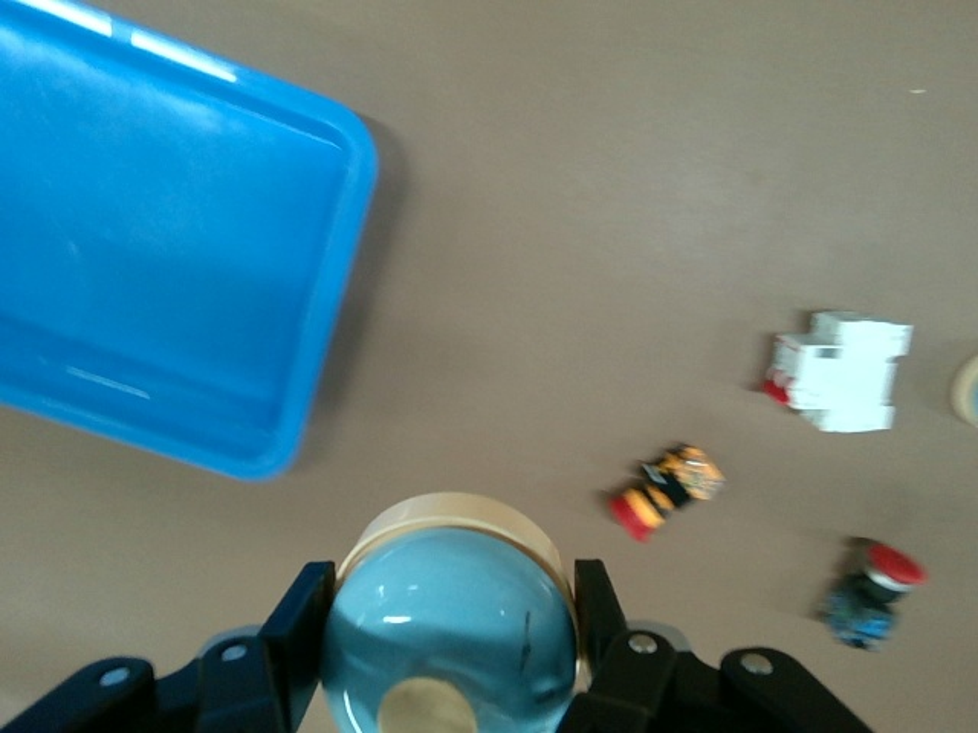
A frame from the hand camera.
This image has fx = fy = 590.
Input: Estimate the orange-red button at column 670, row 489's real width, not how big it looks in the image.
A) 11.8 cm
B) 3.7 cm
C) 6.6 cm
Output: B
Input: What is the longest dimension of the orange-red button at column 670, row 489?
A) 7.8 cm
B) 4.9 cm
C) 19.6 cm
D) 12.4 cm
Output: A
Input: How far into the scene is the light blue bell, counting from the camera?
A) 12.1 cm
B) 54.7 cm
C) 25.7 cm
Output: A
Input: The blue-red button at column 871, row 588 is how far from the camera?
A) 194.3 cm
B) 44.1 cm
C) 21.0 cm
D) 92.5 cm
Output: B
